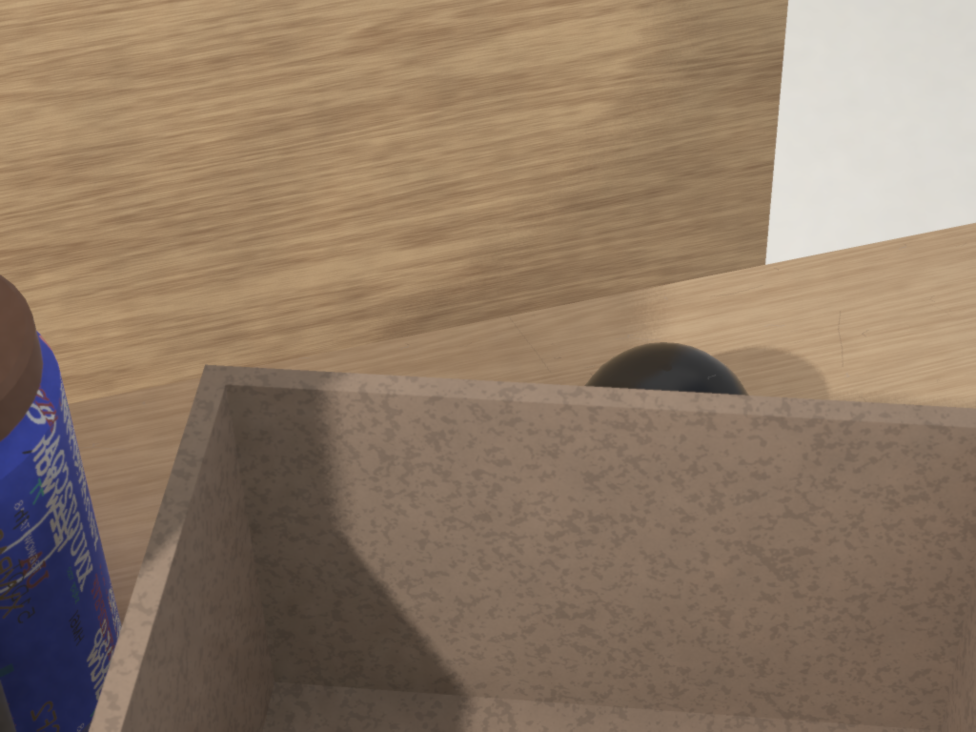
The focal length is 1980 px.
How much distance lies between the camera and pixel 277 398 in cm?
48.7

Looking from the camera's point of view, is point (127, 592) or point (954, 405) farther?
point (954, 405)

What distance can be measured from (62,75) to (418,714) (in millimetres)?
430

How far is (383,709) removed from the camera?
0.56 m

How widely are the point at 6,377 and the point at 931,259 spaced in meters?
0.35

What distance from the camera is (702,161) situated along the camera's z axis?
101.1 centimetres

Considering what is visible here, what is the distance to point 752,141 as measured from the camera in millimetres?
1011

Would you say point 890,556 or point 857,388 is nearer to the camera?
point 890,556

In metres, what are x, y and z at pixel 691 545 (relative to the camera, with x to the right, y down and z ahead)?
(0.052, 0.046, 0.506)

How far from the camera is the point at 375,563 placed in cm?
52.5

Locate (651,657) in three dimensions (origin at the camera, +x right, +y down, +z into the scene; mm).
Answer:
(44, 79, 538)

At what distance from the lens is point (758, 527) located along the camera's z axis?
49.9cm

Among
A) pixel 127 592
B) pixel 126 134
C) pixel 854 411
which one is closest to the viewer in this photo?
pixel 854 411

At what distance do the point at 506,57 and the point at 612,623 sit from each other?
0.46 meters

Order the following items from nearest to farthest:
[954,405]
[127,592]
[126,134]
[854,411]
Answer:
[854,411] → [127,592] → [954,405] → [126,134]

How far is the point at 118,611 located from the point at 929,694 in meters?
0.24

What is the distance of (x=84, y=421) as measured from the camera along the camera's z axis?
25.57 inches

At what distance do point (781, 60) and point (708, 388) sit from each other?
44.3 centimetres

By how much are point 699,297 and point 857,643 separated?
19.0 cm

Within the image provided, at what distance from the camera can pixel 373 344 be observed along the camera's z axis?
67.3cm

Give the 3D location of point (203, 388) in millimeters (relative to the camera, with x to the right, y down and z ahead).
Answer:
(-70, 5, 485)

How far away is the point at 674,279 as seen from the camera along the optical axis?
1060mm
